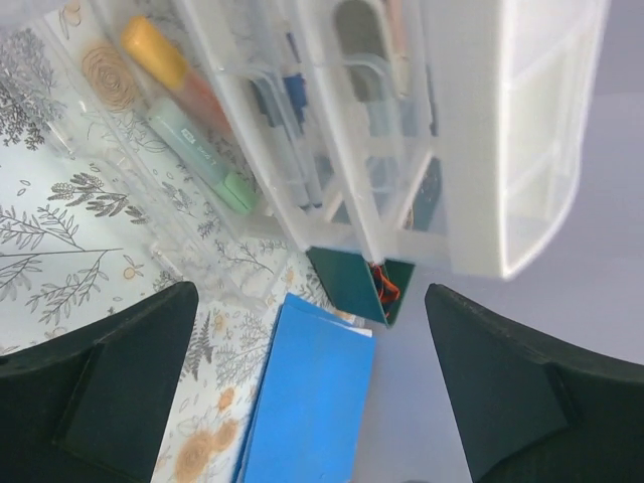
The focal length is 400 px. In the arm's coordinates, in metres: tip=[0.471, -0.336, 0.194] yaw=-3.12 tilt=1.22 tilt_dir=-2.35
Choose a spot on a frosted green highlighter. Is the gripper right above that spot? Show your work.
Frosted green highlighter: at (168, 121)
Spot straight below the gripper: (49, 251)
Offset right in the image ≈ 0.069 m
Offset up in the image ≈ 0.080 m
Image right, in the arm's axes = (cos(yaw), sin(yaw)) = (cos(-3.12), sin(-3.12)) = (-1.000, -0.022)
Image up, in the arm's axes = (-sin(yaw), cos(yaw)) = (0.022, -1.000)
Move = offset right × image right + offset up × image up = 0.069 × (-1.000, -0.022) + 0.080 × (0.022, -1.000) = (-0.067, -0.082) m
Goal = tip + move = (0.471, -0.336) + (-0.067, -0.082) = (0.404, -0.418) m
Length of the move = √((-0.067)² + (-0.082)²) = 0.106 m
Lined up (within 0.02 m)? 0.106 ≥ 0.02, so no
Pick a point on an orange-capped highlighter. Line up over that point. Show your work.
Orange-capped highlighter: at (144, 42)
Spot straight below the gripper: (49, 251)
Offset right in the image ≈ 0.048 m
Offset up in the image ≈ 0.122 m
Image right, in the arm's axes = (cos(yaw), sin(yaw)) = (cos(-3.12), sin(-3.12)) = (-1.000, -0.022)
Image up, in the arm's axes = (-sin(yaw), cos(yaw)) = (0.022, -1.000)
Move = offset right × image right + offset up × image up = 0.048 × (-1.000, -0.022) + 0.122 × (0.022, -1.000) = (-0.045, -0.123) m
Goal = tip + move = (0.471, -0.336) + (-0.045, -0.123) = (0.426, -0.459) m
Length of the move = √((-0.045)² + (-0.123)²) = 0.131 m
Lined up before moving (within 0.02 m)? 0.131 ≥ 0.02, so no
